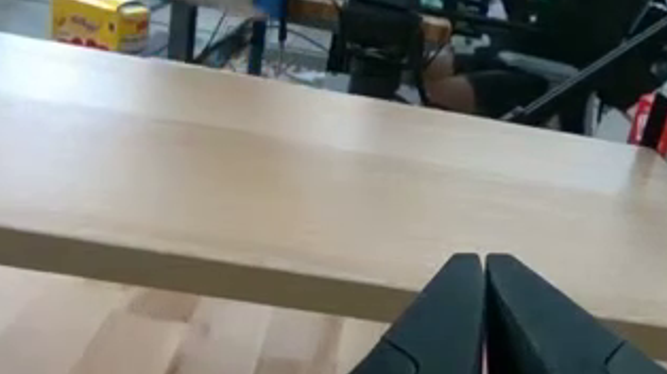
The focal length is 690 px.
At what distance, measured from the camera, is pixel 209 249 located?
0.20m

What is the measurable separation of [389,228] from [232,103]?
13.2 centimetres

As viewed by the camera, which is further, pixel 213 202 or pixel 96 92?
pixel 96 92

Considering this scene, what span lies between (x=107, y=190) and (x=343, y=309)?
8.0 cm

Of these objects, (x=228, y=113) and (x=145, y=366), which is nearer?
(x=228, y=113)

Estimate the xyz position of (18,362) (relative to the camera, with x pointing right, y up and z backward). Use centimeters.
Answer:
(-15.4, -8.6, -36.6)

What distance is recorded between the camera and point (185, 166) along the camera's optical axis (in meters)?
0.24

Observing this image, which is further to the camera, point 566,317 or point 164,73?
point 164,73

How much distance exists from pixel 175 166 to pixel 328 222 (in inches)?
2.33

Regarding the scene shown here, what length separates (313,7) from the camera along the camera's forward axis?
173.0 cm

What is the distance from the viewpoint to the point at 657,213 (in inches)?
10.75

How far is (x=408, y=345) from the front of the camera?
0.07 metres

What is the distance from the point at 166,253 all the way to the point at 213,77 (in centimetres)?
17.8

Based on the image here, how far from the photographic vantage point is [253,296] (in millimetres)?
200

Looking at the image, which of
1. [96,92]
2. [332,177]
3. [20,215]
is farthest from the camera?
[96,92]

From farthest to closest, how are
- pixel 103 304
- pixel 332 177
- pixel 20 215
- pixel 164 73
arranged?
pixel 103 304
pixel 164 73
pixel 332 177
pixel 20 215

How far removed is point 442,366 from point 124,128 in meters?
0.22

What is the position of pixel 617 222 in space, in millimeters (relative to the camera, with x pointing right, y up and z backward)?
(110, -14, -255)

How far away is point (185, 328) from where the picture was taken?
407 mm

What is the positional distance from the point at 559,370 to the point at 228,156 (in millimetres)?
203

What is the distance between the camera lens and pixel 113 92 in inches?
12.10

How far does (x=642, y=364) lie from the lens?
66mm

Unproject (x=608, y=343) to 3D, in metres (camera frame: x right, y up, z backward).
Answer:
(0.029, -0.017, -0.071)
